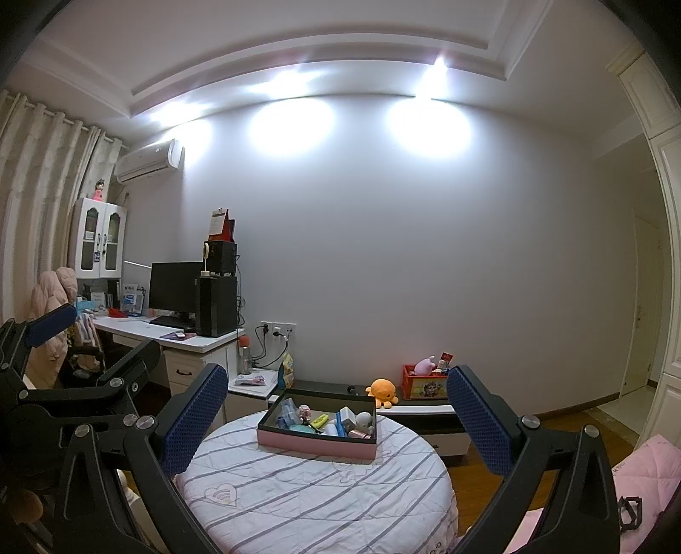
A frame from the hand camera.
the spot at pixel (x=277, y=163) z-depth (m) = 1.7
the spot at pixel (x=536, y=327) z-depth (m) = 1.5
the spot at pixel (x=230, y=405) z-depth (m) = 1.4
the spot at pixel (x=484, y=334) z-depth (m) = 1.6
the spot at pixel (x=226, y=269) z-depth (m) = 1.5
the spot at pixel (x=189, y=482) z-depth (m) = 0.3
